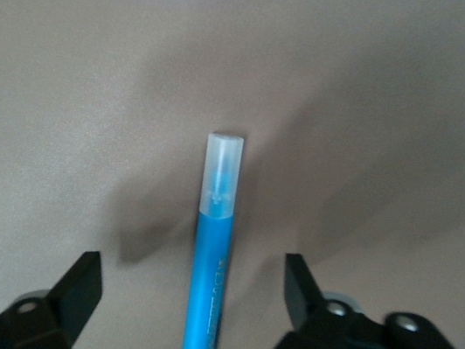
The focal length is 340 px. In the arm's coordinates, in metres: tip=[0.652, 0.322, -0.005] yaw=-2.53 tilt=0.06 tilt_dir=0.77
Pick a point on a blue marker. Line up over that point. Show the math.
Blue marker: at (215, 245)
Spot straight below the gripper: (196, 263)
Offset right in the picture ~ 0.009 m
Offset up in the picture ~ 0.012 m
Picture right, in the arm's axes = (cos(yaw), sin(yaw)) = (cos(-2.53), sin(-2.53)) = (-0.819, -0.574)
Picture up, in the arm's axes = (-sin(yaw), cos(yaw)) = (0.574, -0.819)
Move = offset right * picture right + offset up * picture up = 0.009 * (-0.819, -0.574) + 0.012 * (0.574, -0.819) = (0.000, -0.015) m
New position = tip + move = (0.652, 0.322) + (0.000, -0.015) = (0.652, 0.307) m
Length of the move = sqrt(0.000**2 + (-0.015)**2) = 0.015 m
Lined up already (within 0.02 m)? 0.015 < 0.02, so yes
